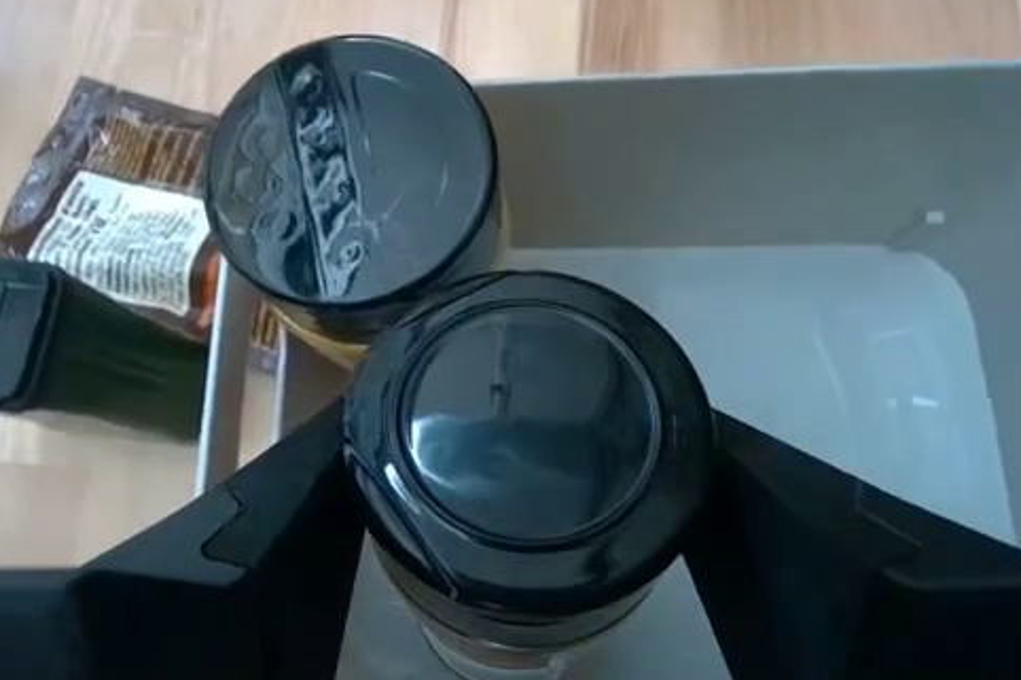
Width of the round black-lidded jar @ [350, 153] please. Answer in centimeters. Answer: ~4 cm
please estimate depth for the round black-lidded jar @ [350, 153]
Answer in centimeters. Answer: ~10 cm
